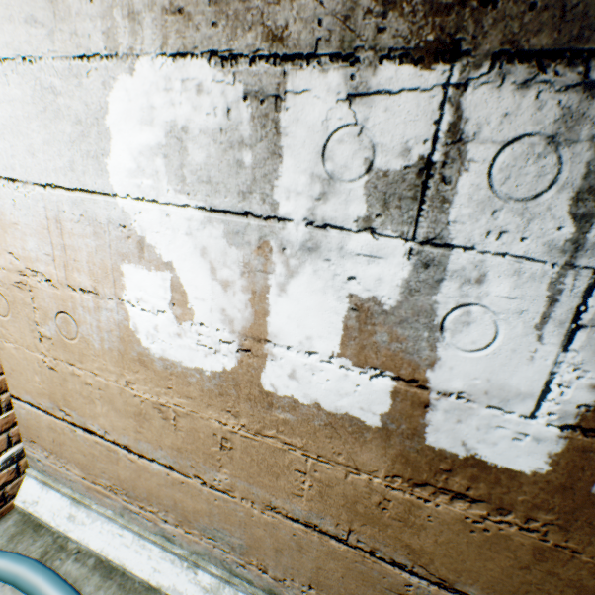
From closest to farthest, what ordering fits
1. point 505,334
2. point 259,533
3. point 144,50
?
1. point 505,334
2. point 144,50
3. point 259,533

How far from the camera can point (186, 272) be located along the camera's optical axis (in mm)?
910

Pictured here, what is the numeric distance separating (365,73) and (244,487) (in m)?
1.24

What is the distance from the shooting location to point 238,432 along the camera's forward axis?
103cm

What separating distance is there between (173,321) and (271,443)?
1.60ft

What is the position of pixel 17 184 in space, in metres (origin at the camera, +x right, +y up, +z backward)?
(-0.92, 0.37, -1.04)

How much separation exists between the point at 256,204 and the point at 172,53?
39 centimetres

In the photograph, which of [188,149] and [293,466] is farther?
[293,466]

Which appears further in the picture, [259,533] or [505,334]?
[259,533]

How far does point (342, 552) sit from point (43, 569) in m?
1.26

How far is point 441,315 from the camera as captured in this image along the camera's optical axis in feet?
2.29

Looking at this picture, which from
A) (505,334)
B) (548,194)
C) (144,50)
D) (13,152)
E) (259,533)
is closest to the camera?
(548,194)

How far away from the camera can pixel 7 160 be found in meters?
1.03

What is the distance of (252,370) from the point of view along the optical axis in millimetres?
933

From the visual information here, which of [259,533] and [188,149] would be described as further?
[259,533]

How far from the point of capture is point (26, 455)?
63.5 inches

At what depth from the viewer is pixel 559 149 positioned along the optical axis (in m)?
0.55

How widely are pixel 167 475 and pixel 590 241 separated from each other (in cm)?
147

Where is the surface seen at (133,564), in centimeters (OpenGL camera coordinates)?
(-71, -116, -139)

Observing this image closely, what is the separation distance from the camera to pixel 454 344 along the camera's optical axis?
27.9 inches

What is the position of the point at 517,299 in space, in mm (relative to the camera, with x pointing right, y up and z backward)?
(445, -5, -638)

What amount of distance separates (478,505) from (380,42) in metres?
1.08

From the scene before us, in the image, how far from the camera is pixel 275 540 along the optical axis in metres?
1.13
